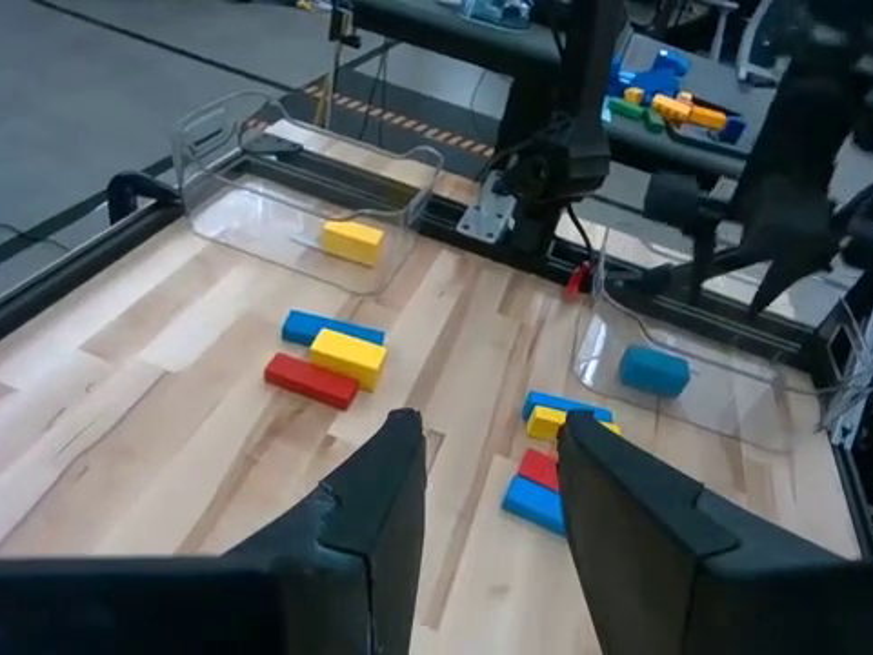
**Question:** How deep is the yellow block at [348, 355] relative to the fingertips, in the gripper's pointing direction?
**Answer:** I'd say 36.7 cm.

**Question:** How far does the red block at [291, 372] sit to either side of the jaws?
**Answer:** Just about 13.6 cm left.

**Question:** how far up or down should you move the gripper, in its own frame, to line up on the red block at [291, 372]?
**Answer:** Move 14.4 cm down.

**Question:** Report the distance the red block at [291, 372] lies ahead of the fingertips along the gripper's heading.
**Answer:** Around 35.7 cm to go.

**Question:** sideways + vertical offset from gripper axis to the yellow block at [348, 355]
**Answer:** You'd move 8.9 cm left and 13.3 cm down.

